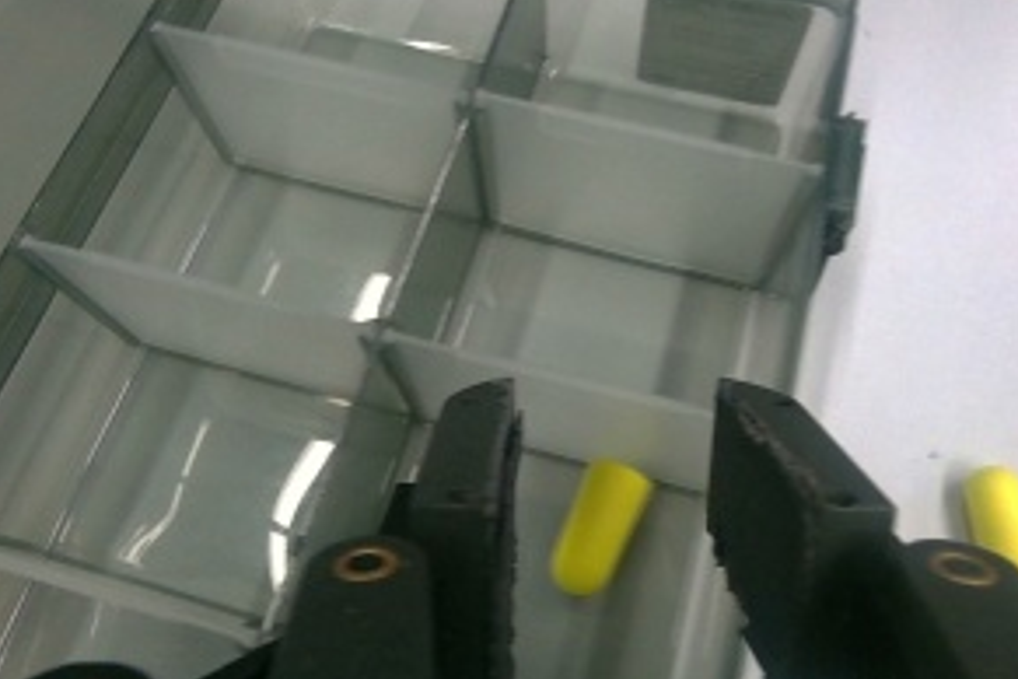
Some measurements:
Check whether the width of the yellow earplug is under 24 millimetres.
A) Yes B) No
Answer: A)
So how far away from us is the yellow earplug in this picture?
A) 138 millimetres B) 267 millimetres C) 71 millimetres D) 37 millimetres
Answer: A)
